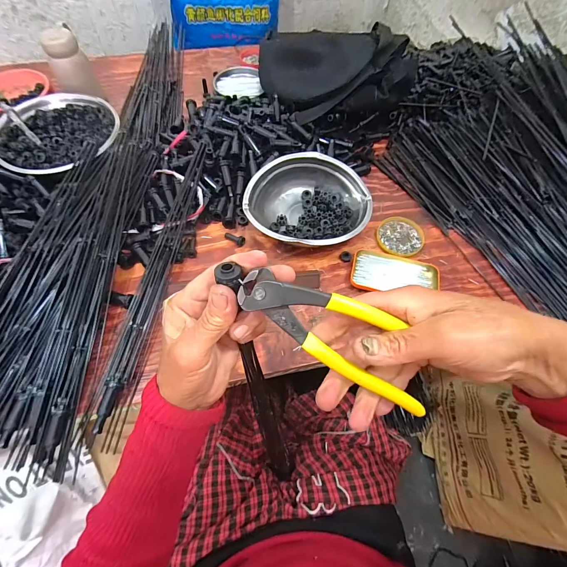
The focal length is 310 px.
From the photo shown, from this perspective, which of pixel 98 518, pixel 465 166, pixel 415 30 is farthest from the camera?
pixel 415 30

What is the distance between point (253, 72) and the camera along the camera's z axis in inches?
32.04

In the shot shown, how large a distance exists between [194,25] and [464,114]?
1280 millimetres

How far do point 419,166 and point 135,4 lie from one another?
168.4 cm

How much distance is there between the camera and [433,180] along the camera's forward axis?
0.644m

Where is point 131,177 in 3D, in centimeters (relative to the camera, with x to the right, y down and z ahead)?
(-27.3, -19.1, 56.0)

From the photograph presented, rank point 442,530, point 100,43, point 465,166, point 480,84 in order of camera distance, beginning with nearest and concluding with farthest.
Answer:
point 465,166
point 480,84
point 442,530
point 100,43

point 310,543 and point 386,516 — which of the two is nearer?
point 310,543

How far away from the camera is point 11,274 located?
0.476m

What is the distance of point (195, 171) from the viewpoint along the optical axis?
581 mm

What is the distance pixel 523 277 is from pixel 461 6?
1068mm

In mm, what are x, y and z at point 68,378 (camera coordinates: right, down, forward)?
(-293, 129, 425)

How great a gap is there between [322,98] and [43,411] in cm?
72.3

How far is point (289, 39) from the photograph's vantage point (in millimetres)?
721

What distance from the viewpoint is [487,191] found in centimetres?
60.6

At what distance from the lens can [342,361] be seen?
0.745 feet

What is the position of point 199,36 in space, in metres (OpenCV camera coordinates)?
(-0.377, -1.107, 1.394)

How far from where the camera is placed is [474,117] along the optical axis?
0.655m

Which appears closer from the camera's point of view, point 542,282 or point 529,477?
point 542,282

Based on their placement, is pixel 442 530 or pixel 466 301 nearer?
pixel 466 301

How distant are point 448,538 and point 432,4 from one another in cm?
191.1

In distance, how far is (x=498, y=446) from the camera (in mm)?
842

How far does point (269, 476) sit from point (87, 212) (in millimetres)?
542
